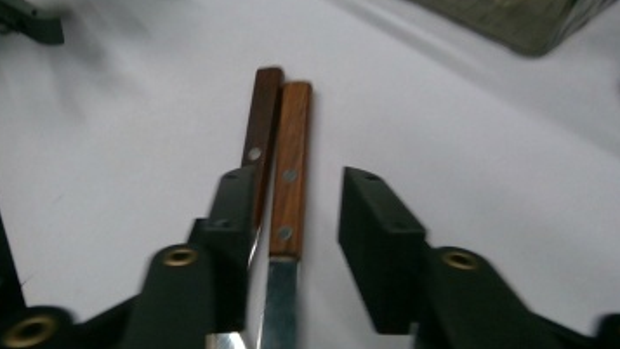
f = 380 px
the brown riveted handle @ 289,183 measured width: 1.2 centimeters
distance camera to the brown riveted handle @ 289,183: 16.5 centimeters
